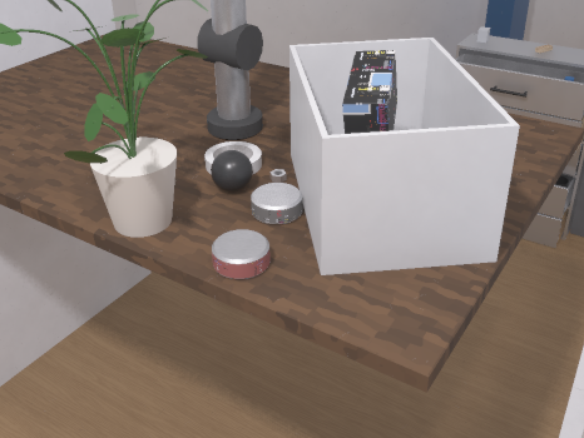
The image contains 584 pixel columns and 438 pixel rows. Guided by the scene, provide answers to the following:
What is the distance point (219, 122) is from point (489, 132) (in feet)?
2.04

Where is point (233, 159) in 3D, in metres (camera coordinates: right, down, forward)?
(-0.099, -0.102, 1.134)

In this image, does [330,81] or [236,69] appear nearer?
[330,81]

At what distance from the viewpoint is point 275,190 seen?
43.72 inches

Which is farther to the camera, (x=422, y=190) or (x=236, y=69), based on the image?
(x=236, y=69)

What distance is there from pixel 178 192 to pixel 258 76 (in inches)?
22.56

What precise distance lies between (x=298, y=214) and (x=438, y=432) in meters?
1.07

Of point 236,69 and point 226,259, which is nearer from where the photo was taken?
point 226,259

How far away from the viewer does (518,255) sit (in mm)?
2577

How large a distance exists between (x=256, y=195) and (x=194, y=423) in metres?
1.05

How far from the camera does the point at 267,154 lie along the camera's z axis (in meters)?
1.30

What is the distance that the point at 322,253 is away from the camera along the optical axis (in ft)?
3.13

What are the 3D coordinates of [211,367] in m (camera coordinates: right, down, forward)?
(-0.251, 0.459, 2.105)

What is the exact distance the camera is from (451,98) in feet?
3.61

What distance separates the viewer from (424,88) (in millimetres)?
1239

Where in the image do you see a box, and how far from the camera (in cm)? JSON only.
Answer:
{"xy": [371, 93], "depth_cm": 92.5}

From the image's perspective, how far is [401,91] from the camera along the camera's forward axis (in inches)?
48.75

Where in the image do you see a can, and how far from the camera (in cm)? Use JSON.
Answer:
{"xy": [241, 254], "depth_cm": 96.1}

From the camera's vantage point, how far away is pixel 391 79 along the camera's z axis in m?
0.96

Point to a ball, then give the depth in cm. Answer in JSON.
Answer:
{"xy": [231, 170], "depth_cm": 112.9}
